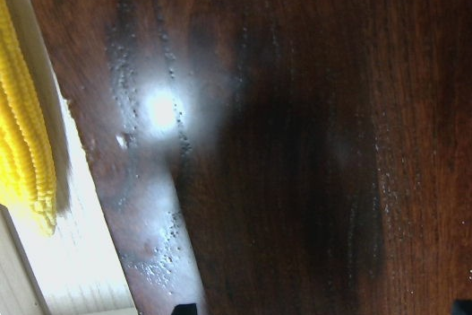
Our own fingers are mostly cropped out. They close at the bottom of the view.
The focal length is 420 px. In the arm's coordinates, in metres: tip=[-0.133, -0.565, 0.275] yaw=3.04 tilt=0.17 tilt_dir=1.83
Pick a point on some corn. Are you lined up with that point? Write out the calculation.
Corn: pixel (27, 161)
Going straight down, the gripper lands at: (304, 231)
Gap right in the picture ~ -0.167 m
Gap up in the picture ~ 0.033 m
Picture right, in the arm's axes = (cos(yaw), sin(yaw)) = (cos(3.04), sin(3.04)) = (-0.995, 0.101)
Picture up, in the arm's axes = (-sin(yaw), cos(yaw)) = (-0.101, -0.995)
Move = gap right * picture right + gap up * picture up = -0.167 * (-0.995, 0.101) + 0.033 * (-0.101, -0.995) = (0.163, -0.050) m
New position = tip + move = (-0.133, -0.565) + (0.163, -0.050) = (0.030, -0.615) m
Length of the move = sqrt(0.163**2 + (-0.050)**2) = 0.170 m
Lined up (within 0.02 m)? 0.170 >= 0.02, so no
